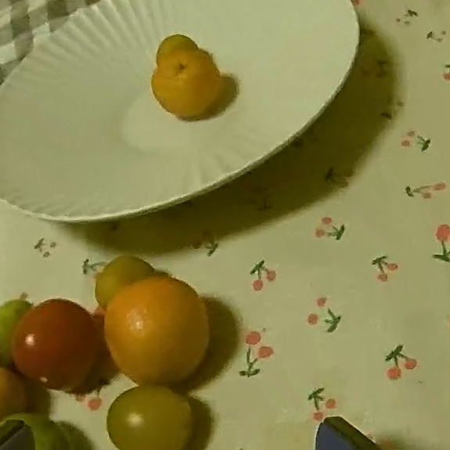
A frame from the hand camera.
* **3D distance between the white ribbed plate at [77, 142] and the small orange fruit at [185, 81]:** 7cm
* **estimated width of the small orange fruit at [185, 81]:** 4cm
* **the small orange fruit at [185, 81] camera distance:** 29cm
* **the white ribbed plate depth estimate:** 32cm
